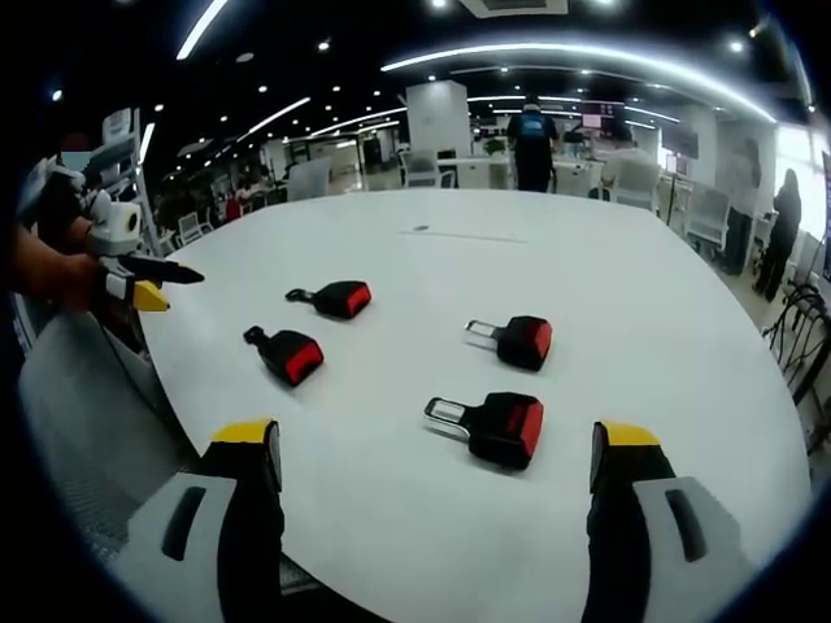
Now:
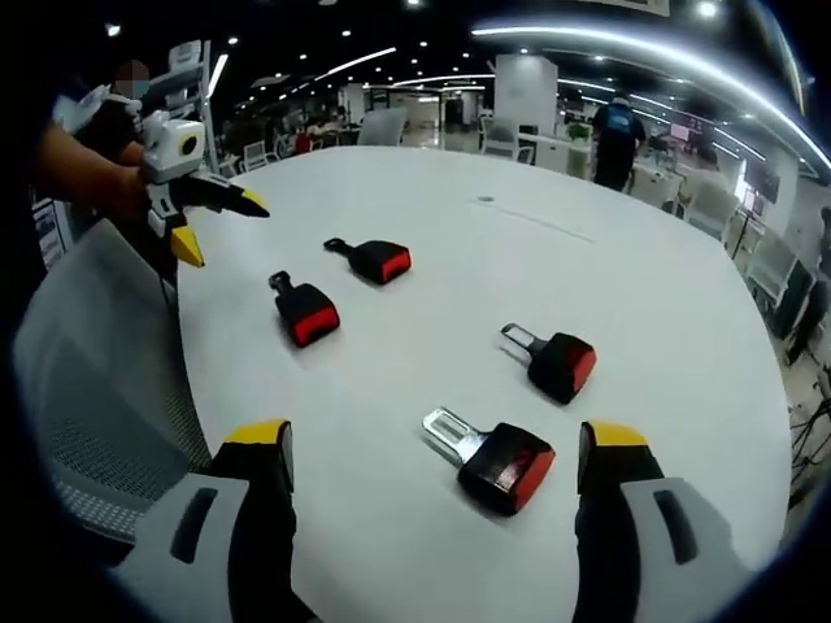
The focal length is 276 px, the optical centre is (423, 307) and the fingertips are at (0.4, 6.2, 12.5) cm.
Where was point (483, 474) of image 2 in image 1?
[487, 435]
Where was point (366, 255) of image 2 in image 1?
[329, 296]
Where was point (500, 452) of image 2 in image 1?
[496, 415]
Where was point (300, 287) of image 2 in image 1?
[277, 335]
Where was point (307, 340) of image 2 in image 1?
[298, 378]
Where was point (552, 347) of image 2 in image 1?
[511, 329]
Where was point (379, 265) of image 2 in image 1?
[344, 301]
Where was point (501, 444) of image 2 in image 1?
[495, 410]
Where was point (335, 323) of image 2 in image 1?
[319, 358]
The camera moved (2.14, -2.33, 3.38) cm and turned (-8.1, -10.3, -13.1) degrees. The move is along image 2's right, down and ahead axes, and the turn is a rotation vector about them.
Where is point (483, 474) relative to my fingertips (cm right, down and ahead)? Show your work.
In image 1: (487, 435)
Lens distortion: too large to triangulate
Depth ≈ 13.3 cm
Right of the camera ≈ 3.4 cm
Down from the camera ≈ 9.4 cm
From the fingertips = (right, down, depth) − fingertips = (3.4, 9.4, 13.3) − (0.4, 6.2, 12.5) = (3.0, 3.2, 0.8) cm
Is that point where the fingertips would close? no
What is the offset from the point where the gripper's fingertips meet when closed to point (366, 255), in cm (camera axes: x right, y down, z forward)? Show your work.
In image 1: (329, 296)
Lens distortion: too large to triangulate
Depth ≈ 32.5 cm
Right of the camera ≈ -6.8 cm
Down from the camera ≈ -6.4 cm
From the fingertips = (right, down, depth) − fingertips = (-6.8, -6.4, 32.5) − (0.4, 6.2, 12.5) = (-7.2, -12.6, 20.0) cm
Is that point where the fingertips would close? no
